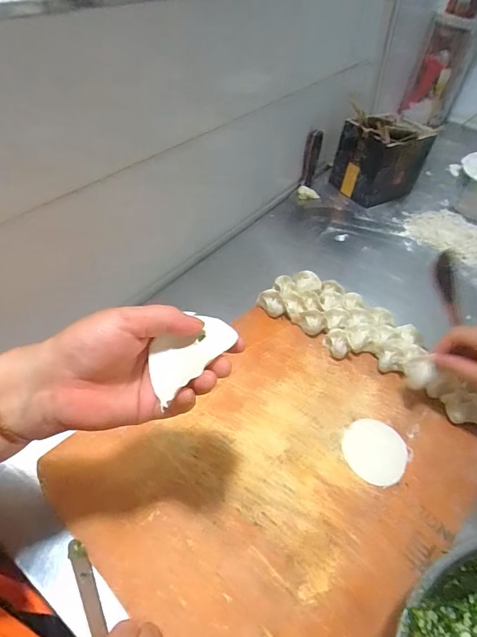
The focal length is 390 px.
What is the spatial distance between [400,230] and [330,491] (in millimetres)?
557

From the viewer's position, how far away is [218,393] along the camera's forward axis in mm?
492

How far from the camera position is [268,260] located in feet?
2.307

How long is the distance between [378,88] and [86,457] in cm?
95.0

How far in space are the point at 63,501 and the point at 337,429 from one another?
0.310 meters

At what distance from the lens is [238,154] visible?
0.631 meters

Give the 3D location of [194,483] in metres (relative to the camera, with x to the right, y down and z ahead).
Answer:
(-0.046, 0.176, 0.417)

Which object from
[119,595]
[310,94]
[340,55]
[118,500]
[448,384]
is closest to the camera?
[119,595]

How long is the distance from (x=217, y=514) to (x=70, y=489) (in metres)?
0.154

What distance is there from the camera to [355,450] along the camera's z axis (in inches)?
17.93

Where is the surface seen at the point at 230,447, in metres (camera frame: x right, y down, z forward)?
(-0.010, 0.147, 0.446)

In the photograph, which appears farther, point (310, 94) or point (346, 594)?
point (310, 94)

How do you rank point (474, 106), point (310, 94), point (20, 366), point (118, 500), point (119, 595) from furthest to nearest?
point (474, 106) > point (310, 94) > point (118, 500) > point (119, 595) > point (20, 366)

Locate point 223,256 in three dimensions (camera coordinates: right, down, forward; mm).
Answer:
(-26, -110, 697)

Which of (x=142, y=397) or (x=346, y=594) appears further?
(x=346, y=594)

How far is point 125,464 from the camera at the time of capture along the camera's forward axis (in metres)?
0.424

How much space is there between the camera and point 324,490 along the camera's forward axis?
0.424 metres

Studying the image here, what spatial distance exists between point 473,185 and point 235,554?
823 millimetres

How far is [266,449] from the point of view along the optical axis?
1.472 ft

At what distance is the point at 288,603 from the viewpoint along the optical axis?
356mm

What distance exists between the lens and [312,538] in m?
0.392

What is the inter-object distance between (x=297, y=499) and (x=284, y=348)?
19.9 cm

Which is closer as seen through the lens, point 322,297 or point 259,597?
point 259,597
